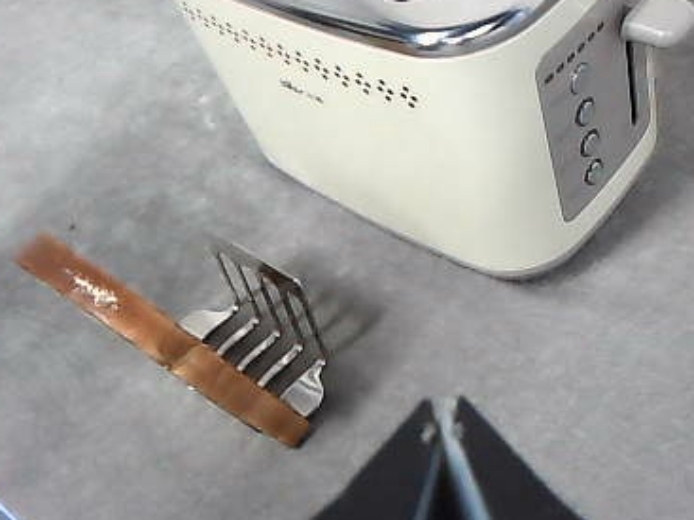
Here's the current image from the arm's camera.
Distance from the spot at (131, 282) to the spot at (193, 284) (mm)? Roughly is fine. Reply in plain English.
The distance separating the spot at (193, 284) and the spot at (131, 282) is roughly 46 millimeters.
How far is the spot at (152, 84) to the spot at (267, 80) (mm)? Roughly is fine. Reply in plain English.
From the spot at (152, 84) to the spot at (267, 80) it is 269 millimeters.
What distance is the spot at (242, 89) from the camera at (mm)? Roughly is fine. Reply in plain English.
The z-distance from the camera to the spot at (242, 89) is 502 millimeters.
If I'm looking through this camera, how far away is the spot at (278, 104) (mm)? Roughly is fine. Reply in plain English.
The camera depth at the spot at (278, 104) is 477 millimeters.
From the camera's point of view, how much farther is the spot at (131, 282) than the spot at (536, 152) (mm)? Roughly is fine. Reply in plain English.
Subtracting the depth of the spot at (536, 152) from that of the spot at (131, 282) gives 189 millimeters.
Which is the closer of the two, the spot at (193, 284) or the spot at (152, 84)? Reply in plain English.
Checking the spot at (193, 284) against the spot at (152, 84), the one with less depth is the spot at (193, 284).
